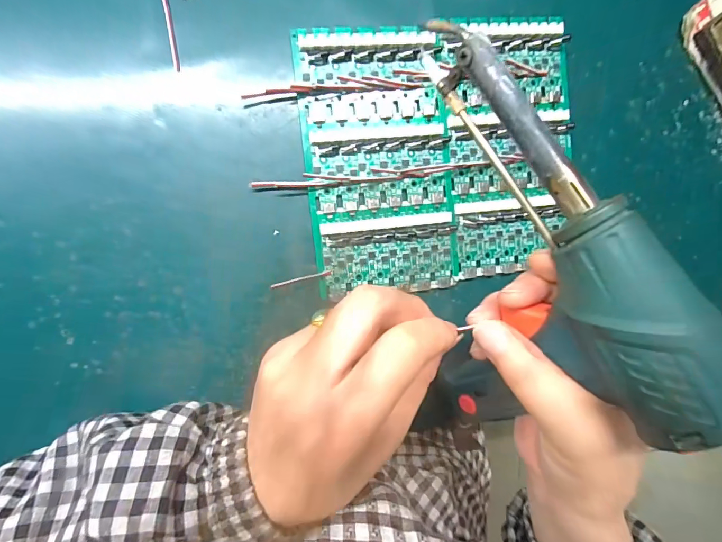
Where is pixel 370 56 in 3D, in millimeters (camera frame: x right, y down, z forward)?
(7, -150, 261)

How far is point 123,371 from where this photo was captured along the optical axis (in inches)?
9.72

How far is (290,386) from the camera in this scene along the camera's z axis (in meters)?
0.148

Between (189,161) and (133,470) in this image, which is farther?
(189,161)

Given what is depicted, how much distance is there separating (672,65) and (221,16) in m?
0.351

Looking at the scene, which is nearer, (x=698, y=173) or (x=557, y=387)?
(x=557, y=387)

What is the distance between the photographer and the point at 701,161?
1.037 ft

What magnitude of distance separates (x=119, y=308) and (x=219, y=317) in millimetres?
63

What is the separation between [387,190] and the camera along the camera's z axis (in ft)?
0.886

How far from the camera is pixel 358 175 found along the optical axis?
0.873ft

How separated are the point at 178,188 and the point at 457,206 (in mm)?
196

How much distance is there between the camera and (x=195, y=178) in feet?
0.821

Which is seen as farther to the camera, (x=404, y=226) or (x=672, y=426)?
(x=404, y=226)

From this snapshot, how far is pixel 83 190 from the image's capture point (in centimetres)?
24.2

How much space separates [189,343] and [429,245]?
18.3cm

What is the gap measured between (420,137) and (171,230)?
7.30 inches

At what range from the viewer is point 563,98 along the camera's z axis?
0.286 metres

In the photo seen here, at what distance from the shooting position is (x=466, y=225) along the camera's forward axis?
0.282 meters

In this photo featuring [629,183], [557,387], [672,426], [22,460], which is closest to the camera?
[672,426]

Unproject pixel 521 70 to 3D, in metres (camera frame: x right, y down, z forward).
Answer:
(0.120, -0.150, 0.279)

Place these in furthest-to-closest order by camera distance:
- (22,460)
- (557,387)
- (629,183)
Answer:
(629,183) > (22,460) > (557,387)

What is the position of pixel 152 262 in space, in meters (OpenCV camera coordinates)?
(-0.140, -0.006, 0.251)

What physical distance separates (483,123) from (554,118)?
57 millimetres
